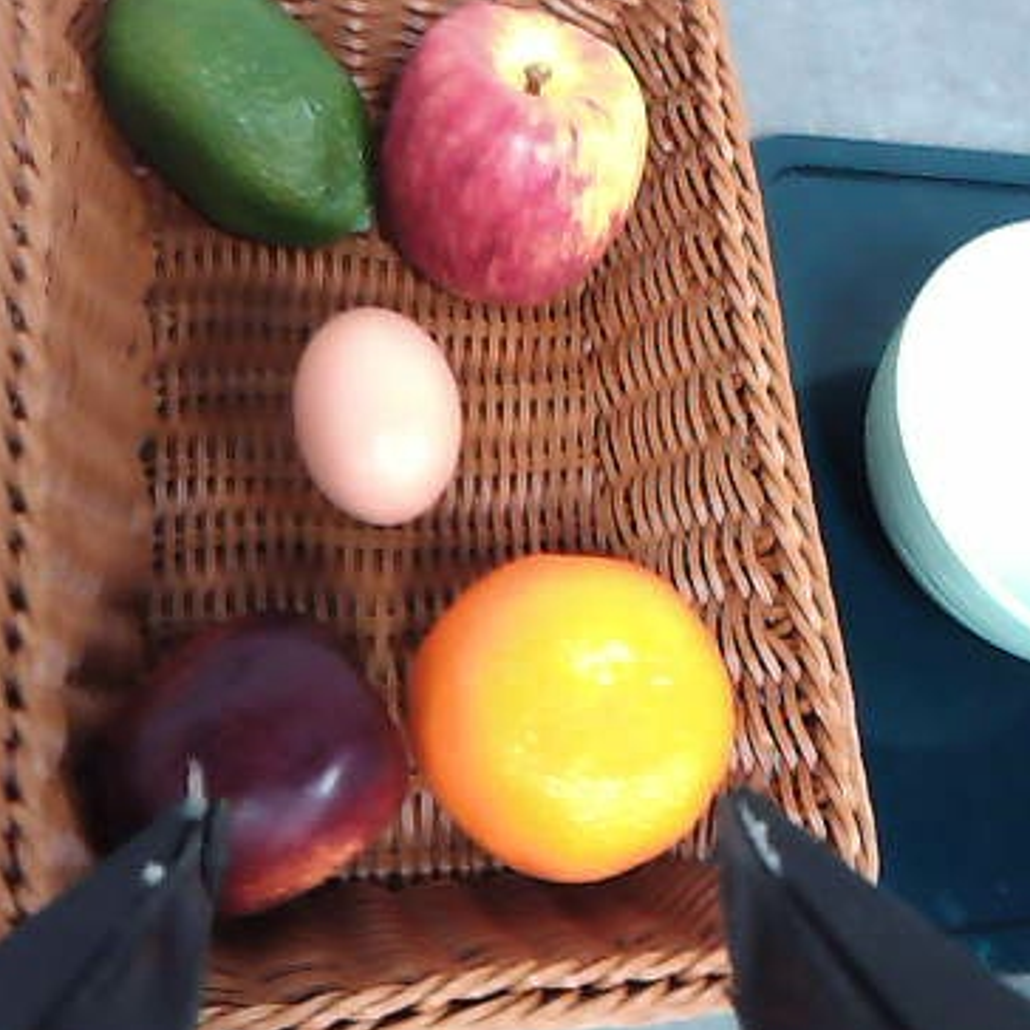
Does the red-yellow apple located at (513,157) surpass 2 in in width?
Yep.

